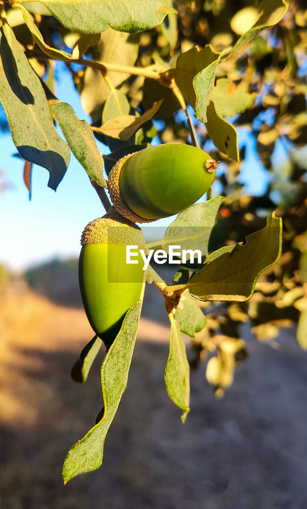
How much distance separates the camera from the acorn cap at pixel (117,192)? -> Around 114 mm.
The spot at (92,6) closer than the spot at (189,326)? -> Yes.
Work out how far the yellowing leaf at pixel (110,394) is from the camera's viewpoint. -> Its depth is about 93 mm.
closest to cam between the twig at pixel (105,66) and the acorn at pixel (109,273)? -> The acorn is nearer the lens.
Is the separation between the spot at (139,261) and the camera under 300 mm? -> Yes.
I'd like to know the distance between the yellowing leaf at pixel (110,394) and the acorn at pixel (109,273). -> Around 29 mm.
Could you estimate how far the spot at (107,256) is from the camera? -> About 109 mm.
